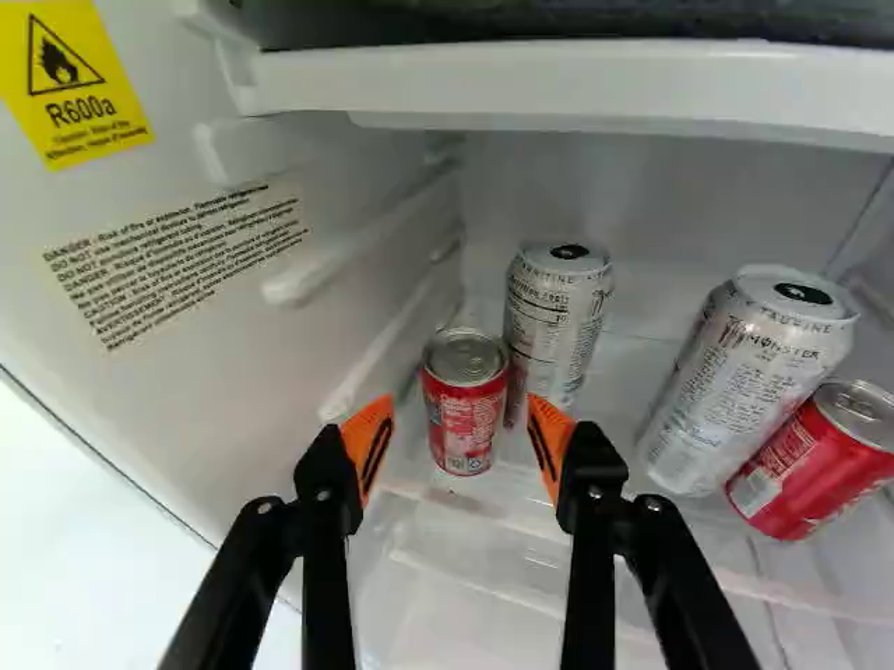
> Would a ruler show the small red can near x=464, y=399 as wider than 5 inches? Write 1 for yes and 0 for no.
0
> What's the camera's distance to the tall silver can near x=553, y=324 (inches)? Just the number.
7.9
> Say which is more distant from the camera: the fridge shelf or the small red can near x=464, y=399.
small red can
